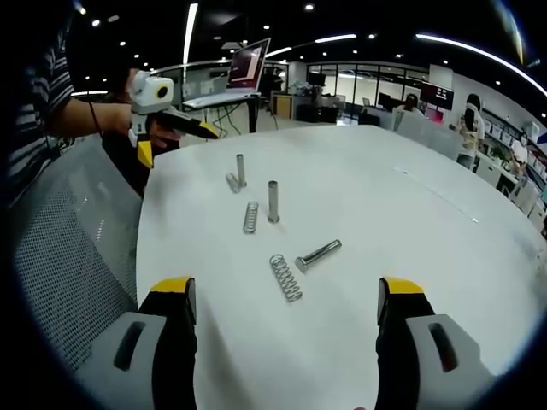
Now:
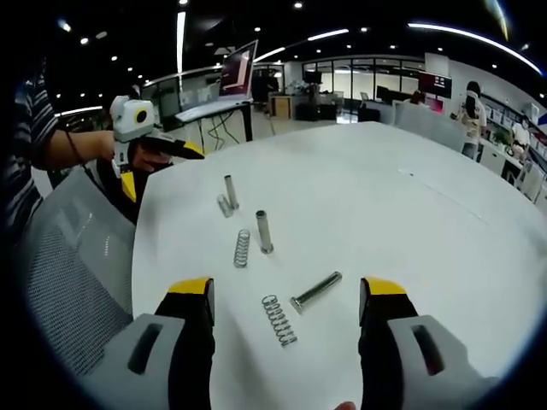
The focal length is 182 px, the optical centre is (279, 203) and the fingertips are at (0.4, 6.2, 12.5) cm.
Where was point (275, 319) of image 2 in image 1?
[282, 277]
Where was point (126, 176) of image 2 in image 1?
[144, 144]
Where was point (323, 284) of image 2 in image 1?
[326, 247]
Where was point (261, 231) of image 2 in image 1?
[270, 201]
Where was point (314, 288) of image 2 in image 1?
[318, 250]
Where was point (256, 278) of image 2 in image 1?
[264, 243]
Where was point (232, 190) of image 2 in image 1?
[242, 169]
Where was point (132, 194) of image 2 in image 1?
[149, 161]
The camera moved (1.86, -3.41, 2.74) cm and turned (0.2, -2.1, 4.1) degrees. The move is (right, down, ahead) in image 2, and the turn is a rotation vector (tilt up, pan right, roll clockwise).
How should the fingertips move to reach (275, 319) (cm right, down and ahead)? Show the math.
Match in image 1: (282, 277)
Lens distortion: too large to triangulate
Depth ≈ 14.5 cm
Right of the camera ≈ -0.4 cm
Down from the camera ≈ 10.9 cm
Offset = (right, down, depth) − fingertips = (-0.4, 10.9, 14.5) − (0.4, 6.2, 12.5) = (-0.8, 4.7, 2.0) cm
Between the fingers? no
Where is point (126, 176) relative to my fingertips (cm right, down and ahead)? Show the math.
Match in image 1: (144, 144)
Lens distortion: too large to triangulate
Depth ≈ 17.9 cm
Right of the camera ≈ -21.0 cm
Down from the camera ≈ -3.7 cm
Offset = (right, down, depth) − fingertips = (-21.0, -3.7, 17.9) − (0.4, 6.2, 12.5) = (-21.4, -9.9, 5.4) cm
Between the fingers? no
